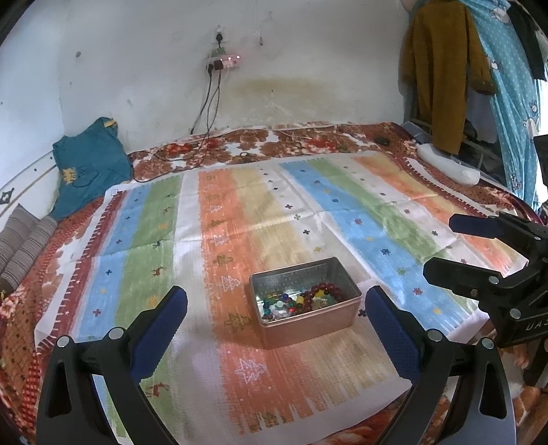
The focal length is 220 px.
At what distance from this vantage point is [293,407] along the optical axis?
194mm

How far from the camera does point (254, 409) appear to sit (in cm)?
19.1

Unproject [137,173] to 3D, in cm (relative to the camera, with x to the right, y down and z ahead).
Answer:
(-59.2, -21.4, 81.0)

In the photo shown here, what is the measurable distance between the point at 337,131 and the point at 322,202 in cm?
71.2

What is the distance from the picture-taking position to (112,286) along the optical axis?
350 mm

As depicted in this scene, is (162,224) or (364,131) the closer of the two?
(162,224)

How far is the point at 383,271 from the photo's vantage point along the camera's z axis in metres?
0.384

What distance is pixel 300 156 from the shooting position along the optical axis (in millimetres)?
932

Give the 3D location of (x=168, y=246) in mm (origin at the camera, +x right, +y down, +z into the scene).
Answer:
(-235, 53, 451)

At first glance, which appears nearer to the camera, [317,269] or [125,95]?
[317,269]

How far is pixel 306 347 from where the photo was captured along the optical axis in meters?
0.270

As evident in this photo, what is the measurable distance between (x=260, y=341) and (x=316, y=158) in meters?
0.803

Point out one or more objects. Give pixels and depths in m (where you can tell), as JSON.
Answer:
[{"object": "dark red bead bracelet", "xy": [320, 296]}, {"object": "small metal tin", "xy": [310, 326], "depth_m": 0.263}, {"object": "striped cloth", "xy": [236, 220], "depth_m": 0.538}, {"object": "striped pillow", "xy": [17, 242]}, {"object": "floral bedspread", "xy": [308, 141], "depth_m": 1.017}, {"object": "teal garment", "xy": [88, 163]}]

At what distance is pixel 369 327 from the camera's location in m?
0.284

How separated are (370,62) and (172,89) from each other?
44.13 inches

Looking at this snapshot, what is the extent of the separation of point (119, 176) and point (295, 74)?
3.210ft

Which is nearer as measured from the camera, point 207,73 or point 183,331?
point 183,331

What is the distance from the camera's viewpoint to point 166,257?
42.4 cm
